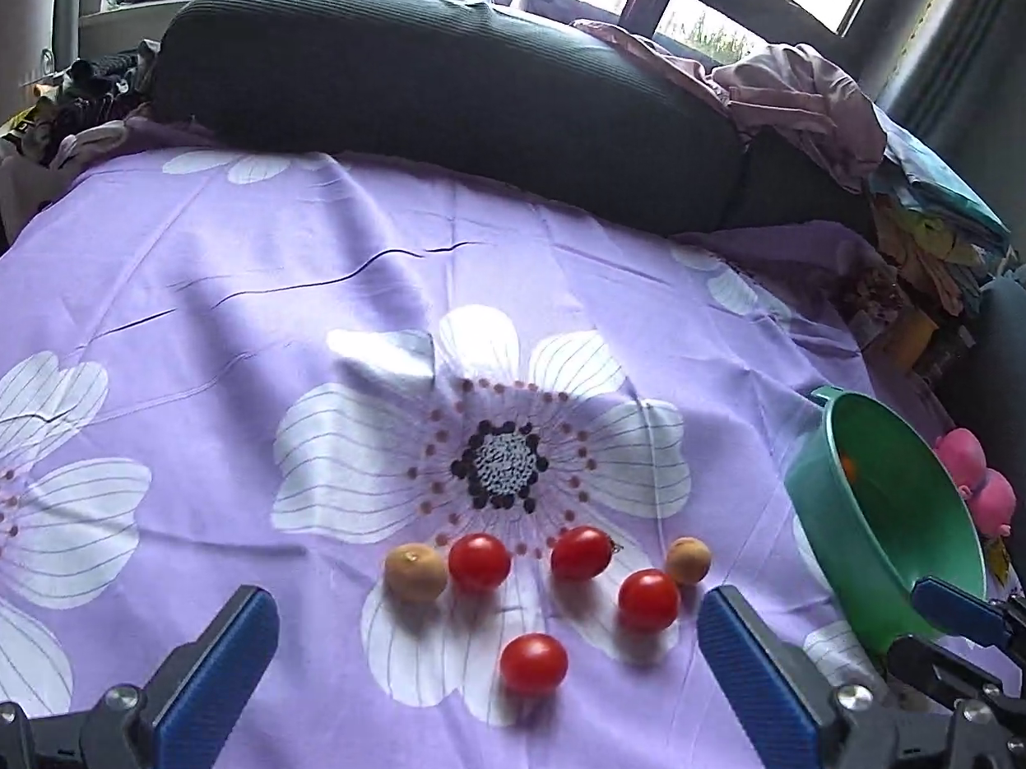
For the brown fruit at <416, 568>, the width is 0.027 meters.
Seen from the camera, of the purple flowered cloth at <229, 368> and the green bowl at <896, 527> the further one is the green bowl.
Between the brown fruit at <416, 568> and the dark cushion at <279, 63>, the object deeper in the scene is the dark cushion.
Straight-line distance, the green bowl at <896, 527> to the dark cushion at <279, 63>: 0.768 meters.
